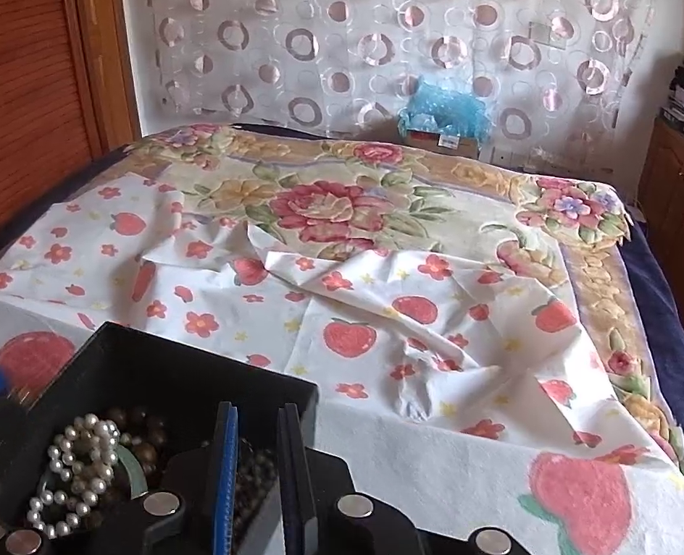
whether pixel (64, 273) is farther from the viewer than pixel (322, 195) no
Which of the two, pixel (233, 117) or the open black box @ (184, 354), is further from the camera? pixel (233, 117)
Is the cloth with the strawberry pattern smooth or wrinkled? Wrinkled
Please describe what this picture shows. The picture shows a bed with a floral cover and a strawberry-print cloth spread over it, with an open black box of beaded jewellery and dark gripper jaws in the foreground and a circle-patterned curtain in the background.
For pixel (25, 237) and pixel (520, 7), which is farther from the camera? pixel (520, 7)
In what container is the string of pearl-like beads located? In the black box
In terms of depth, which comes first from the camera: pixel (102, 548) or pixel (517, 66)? pixel (102, 548)
